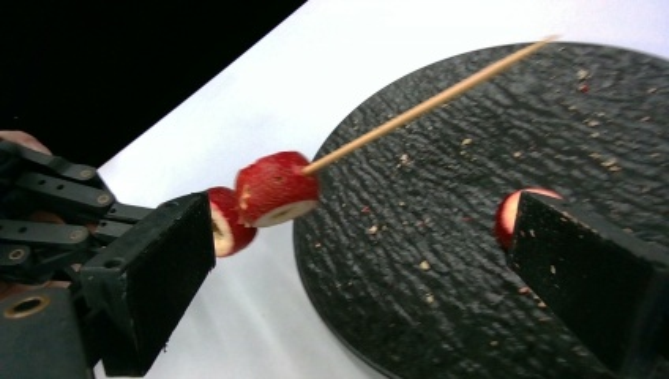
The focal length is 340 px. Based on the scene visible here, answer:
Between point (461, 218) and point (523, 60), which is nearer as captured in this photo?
point (461, 218)

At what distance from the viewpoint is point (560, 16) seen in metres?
0.248

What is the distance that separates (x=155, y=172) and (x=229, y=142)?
102 mm

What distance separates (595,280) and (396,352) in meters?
0.089

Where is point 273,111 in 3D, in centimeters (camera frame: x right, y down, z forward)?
(-6.1, -7.9, 34.8)

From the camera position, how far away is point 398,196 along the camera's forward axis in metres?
0.200

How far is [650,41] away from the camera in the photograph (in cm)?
20.1

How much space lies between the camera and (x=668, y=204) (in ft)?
0.439

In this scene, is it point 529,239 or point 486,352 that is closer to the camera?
point 529,239

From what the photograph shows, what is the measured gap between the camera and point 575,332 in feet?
0.249

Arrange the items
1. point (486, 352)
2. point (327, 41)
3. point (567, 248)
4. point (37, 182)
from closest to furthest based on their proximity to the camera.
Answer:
1. point (567, 248)
2. point (486, 352)
3. point (37, 182)
4. point (327, 41)

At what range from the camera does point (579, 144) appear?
168mm

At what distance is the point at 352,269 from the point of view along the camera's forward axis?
177 mm

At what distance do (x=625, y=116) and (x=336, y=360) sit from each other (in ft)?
0.599

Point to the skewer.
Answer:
[429, 103]

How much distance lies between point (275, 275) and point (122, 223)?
3.62 inches

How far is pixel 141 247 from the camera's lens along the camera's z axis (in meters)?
0.067

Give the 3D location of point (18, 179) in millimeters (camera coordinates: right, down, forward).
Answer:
(-156, -5, 169)
